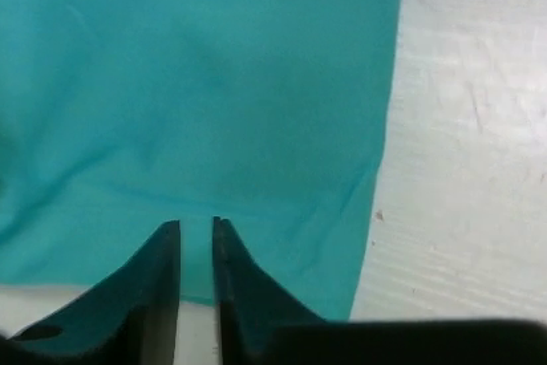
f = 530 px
end effector to the trousers @ (158, 16) axial - 94 millimeters
TCP lateral offset to the trousers @ (158, 16) - Left 16 millimeters
